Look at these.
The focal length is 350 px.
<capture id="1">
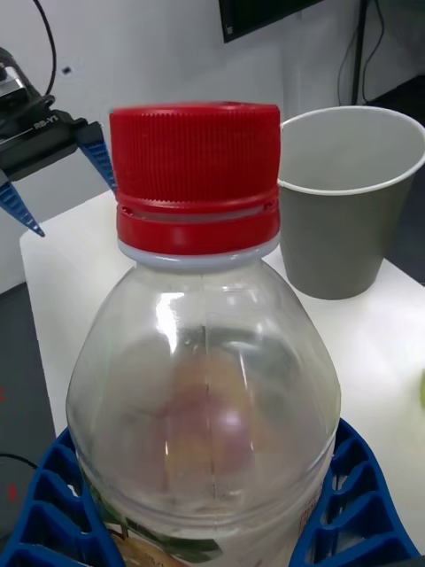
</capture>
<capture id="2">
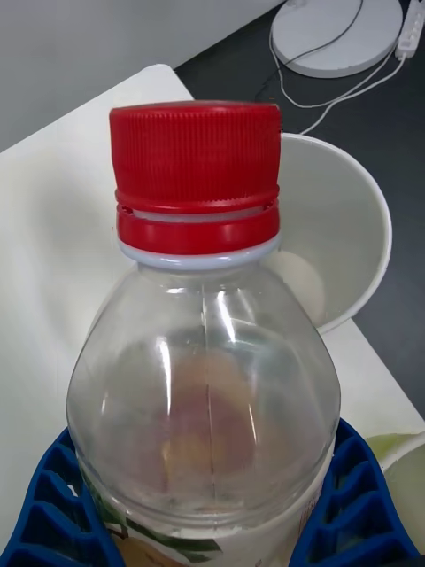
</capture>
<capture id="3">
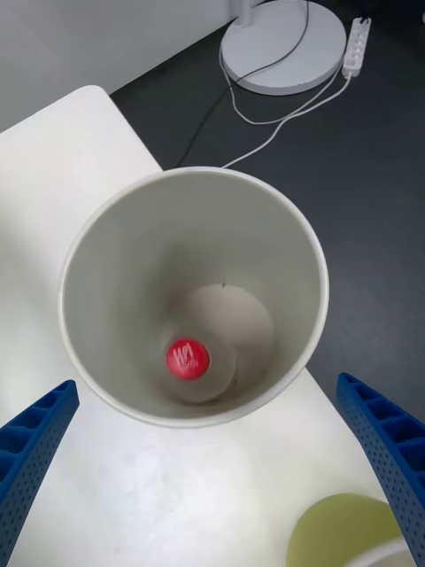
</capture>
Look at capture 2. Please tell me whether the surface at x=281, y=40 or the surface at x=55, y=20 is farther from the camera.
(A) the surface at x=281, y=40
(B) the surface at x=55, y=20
A
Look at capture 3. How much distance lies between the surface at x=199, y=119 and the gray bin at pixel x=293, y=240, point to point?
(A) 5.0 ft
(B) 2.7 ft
A
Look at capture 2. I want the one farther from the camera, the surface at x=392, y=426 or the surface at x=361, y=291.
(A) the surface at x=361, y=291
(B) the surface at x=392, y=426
B
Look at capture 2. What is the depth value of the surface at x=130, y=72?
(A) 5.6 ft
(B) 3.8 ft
A
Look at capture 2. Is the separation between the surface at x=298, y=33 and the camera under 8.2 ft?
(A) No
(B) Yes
B
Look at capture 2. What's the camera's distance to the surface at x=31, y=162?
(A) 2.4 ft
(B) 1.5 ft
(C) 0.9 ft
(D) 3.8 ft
A
